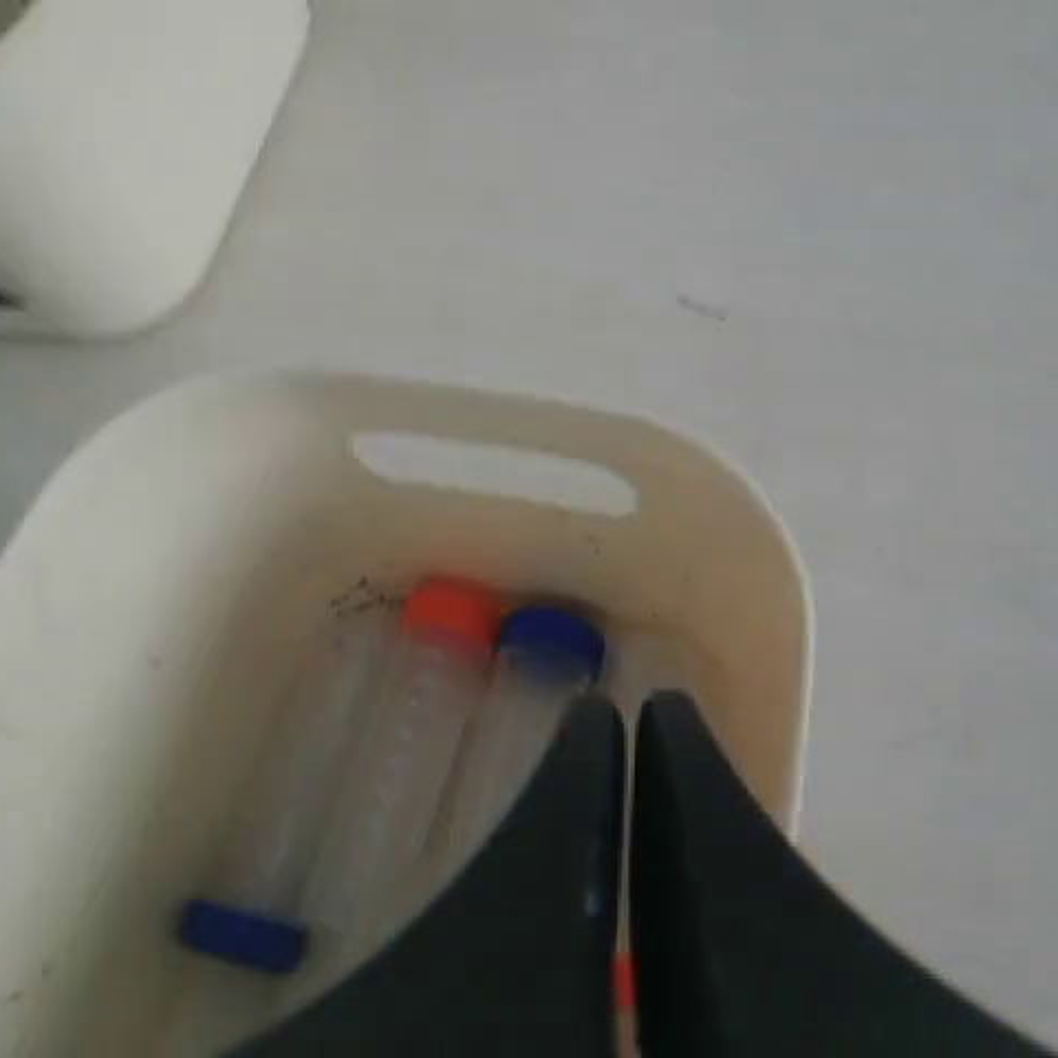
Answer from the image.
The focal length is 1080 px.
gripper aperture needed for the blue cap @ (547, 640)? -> 3.6 cm
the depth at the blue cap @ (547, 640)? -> 34.4 cm
